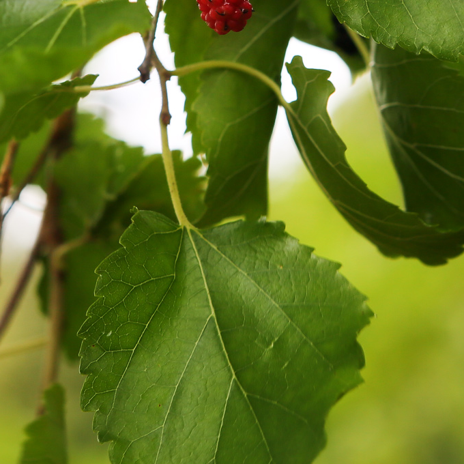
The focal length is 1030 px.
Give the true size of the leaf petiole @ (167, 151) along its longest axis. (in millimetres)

41

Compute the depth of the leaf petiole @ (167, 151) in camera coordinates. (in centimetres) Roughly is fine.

25

